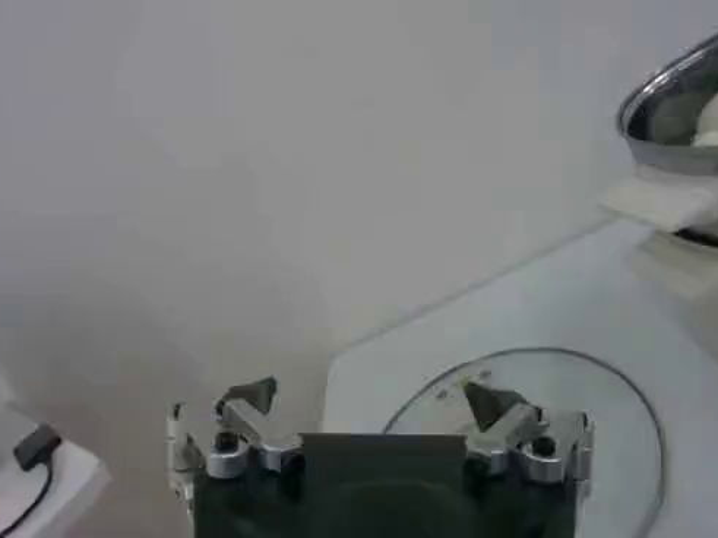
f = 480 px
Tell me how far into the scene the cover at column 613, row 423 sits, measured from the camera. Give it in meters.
0.432 meters
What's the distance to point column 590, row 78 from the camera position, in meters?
0.607 meters
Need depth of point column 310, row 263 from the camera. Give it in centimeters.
72.4 centimeters
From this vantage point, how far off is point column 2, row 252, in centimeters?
72.7 centimeters
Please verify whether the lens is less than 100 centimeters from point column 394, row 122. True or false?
true
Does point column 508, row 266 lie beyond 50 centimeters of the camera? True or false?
true
